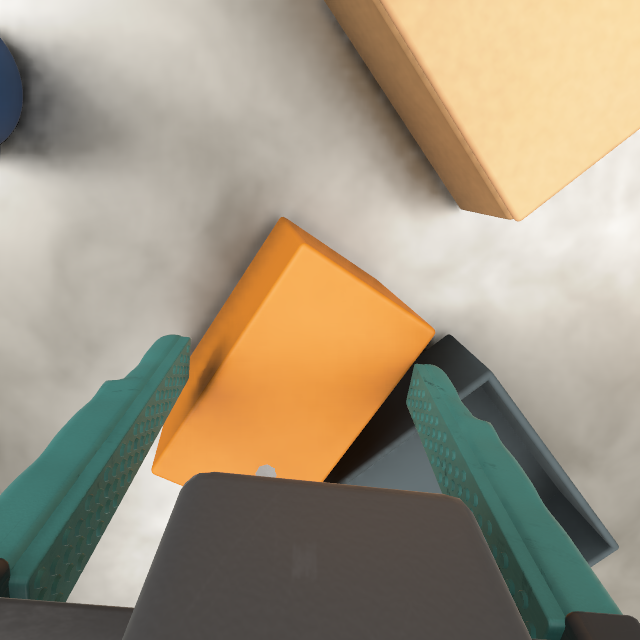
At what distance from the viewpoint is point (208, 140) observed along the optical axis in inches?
8.03

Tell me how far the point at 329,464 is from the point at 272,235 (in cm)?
10.1

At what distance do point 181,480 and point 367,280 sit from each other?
0.331 ft

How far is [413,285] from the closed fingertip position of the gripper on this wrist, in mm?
96

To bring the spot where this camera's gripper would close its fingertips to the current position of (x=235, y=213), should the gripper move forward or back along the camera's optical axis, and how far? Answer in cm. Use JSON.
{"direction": "forward", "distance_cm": 4.8}

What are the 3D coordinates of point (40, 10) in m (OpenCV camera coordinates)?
(-0.112, -0.124, 0.182)

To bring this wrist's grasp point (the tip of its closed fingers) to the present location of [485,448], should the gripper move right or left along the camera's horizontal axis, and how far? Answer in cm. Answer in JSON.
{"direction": "right", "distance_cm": 4.9}

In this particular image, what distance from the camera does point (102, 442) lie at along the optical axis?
10.0cm

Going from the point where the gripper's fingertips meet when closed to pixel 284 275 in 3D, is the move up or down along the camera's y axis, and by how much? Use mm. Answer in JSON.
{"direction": "up", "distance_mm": 33}

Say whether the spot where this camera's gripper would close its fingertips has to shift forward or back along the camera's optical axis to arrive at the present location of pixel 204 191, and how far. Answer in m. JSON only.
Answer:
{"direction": "forward", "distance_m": 0.043}

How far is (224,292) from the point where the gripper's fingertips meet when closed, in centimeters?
7.9

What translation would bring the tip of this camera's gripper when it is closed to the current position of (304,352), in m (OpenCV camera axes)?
(0.001, -0.007, -0.010)

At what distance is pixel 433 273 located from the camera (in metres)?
0.236

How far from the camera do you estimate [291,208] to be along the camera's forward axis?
0.713 ft

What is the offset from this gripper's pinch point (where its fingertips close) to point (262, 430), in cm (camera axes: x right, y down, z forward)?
(-1.4, 2.1, -0.2)

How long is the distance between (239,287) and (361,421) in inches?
3.28

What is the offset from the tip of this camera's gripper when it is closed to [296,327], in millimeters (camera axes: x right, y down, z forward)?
(-1, -16, -13)

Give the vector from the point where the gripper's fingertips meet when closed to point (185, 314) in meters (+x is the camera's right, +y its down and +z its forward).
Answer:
(-0.061, -0.021, 0.060)

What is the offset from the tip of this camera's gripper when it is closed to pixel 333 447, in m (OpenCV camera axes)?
(0.012, 0.030, 0.006)

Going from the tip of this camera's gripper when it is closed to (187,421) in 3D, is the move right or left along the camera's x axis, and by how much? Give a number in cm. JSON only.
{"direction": "left", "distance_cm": 4.0}
